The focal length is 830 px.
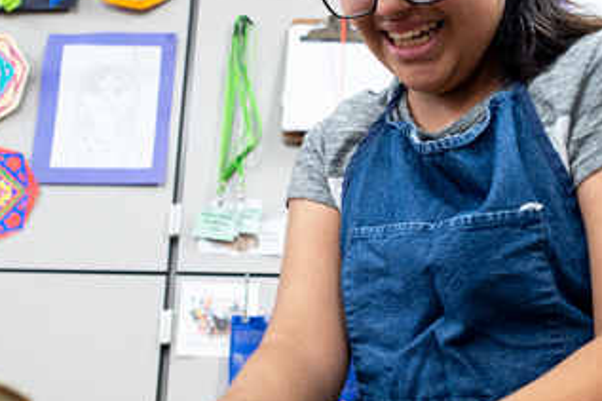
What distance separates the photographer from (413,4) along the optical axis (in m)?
0.80

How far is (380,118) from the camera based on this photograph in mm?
951

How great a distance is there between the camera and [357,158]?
0.93 m

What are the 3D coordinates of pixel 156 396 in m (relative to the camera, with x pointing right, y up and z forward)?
(-0.28, -0.39, 1.69)

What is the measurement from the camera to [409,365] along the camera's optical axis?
745 mm

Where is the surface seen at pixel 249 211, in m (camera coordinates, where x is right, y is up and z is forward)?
(-0.10, -0.02, 1.78)

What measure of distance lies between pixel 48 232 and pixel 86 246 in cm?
9

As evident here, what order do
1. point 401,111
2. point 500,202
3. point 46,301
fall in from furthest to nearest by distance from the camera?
point 46,301, point 401,111, point 500,202

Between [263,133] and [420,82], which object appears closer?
[420,82]

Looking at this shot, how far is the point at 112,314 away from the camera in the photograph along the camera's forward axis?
1757 millimetres

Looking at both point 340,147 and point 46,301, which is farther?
point 46,301

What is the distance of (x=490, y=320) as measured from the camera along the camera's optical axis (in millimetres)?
710

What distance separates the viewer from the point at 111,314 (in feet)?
5.77

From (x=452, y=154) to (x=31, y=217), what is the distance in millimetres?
1263

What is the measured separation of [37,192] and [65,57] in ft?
1.08

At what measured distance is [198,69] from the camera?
6.29 feet

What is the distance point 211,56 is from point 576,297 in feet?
4.46

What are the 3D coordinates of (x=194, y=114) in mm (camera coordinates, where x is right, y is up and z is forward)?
(-230, 188, 1884)

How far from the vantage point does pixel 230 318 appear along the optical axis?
1707mm

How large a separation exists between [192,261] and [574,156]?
115 cm

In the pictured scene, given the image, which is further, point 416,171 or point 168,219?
point 168,219

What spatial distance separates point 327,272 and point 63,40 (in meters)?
1.29

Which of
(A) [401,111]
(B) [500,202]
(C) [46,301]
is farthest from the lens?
(C) [46,301]
